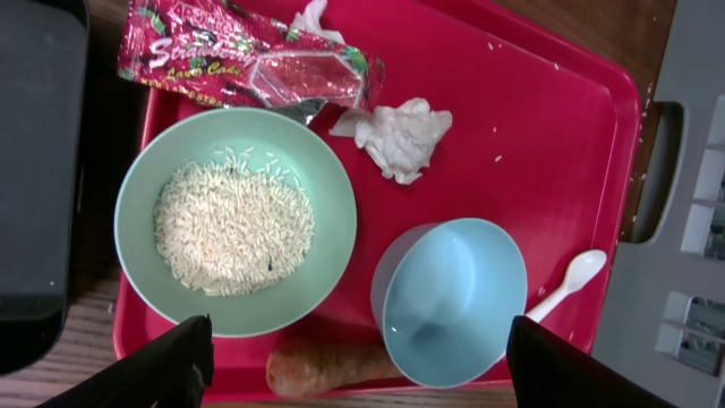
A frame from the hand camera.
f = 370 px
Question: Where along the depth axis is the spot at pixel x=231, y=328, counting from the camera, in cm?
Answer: It's roughly 19.3 cm from the lens.

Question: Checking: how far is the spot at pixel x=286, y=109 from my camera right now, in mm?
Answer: It's roughly 203 mm from the lens.

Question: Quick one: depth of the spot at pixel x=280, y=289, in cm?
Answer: It's roughly 22.4 cm from the lens.

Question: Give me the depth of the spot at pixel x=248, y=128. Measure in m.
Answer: Depth: 0.204 m.

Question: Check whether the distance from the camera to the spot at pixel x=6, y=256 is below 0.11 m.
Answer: Nope.

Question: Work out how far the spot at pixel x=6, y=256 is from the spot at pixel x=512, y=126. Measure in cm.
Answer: Close to 34.3 cm.

